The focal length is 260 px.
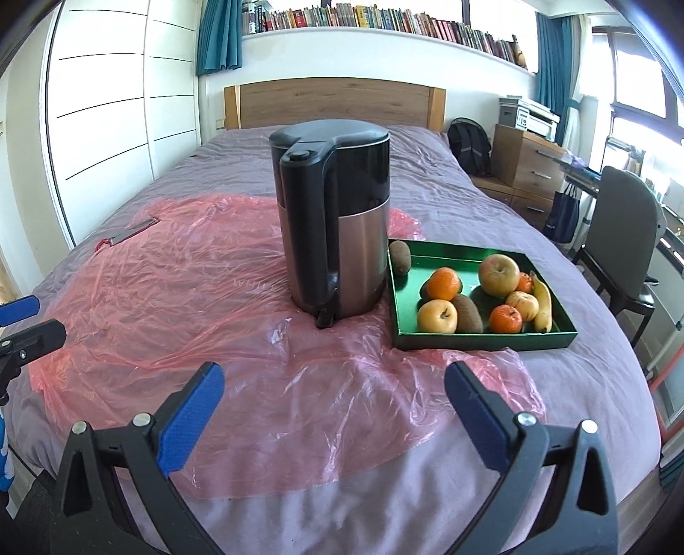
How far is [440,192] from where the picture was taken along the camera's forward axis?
0.756 m

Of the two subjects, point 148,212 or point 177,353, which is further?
point 148,212

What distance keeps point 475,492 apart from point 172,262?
551mm

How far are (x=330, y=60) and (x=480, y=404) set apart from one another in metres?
1.997

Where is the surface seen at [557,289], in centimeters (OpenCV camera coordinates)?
(42.7, 0.5, 37.0)

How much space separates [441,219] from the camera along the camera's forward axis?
574 mm

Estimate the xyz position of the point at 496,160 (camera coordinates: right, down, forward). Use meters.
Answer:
(1.186, -0.925, 1.497)

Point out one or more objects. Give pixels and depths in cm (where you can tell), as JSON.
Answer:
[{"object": "grey bed", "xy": [576, 384]}, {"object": "banana", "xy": [542, 299], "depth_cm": 31.6}, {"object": "chair", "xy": [619, 238]}, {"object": "green tray", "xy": [483, 340], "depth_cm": 27.4}, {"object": "crumpled pink plastic sheet", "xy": [179, 290], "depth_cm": 36.7}]

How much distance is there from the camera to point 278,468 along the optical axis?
18.4 centimetres

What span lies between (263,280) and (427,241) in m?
0.287

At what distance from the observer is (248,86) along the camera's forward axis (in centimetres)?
138.7

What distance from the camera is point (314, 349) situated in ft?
0.947

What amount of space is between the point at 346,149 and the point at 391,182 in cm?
66.4

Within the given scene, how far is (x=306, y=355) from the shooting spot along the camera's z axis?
284 mm

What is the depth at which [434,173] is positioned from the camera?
102.0 centimetres

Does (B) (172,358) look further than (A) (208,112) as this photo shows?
No

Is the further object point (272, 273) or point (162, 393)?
point (272, 273)

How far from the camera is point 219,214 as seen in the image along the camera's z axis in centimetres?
54.9
